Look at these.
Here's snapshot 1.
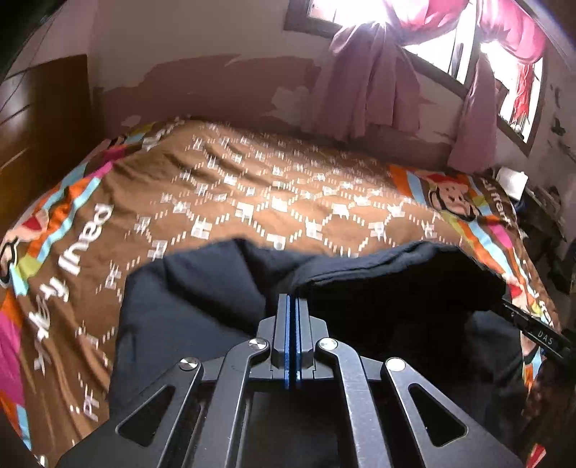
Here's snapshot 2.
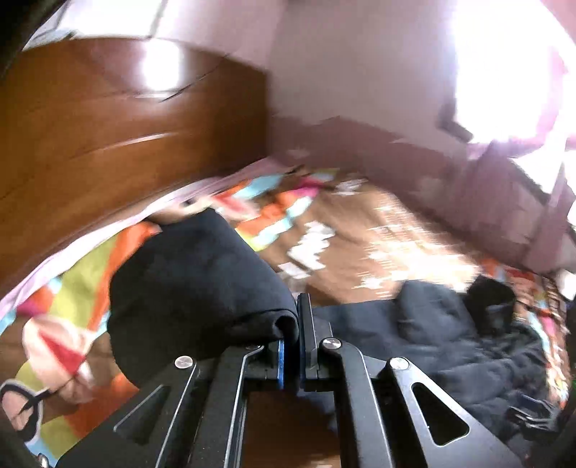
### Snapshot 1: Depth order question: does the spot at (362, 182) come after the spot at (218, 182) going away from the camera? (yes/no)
Yes

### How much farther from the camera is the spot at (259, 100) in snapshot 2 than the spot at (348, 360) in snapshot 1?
0.80 m

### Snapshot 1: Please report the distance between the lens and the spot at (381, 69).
Roughly 0.56 m

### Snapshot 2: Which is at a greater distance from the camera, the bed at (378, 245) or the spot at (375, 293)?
The bed at (378, 245)

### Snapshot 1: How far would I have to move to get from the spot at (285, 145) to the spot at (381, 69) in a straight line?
Roughly 0.47 m

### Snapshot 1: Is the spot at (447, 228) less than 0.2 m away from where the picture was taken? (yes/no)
No

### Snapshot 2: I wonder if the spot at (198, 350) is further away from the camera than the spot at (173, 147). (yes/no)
No

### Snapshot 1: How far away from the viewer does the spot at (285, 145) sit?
Roughly 0.66 m

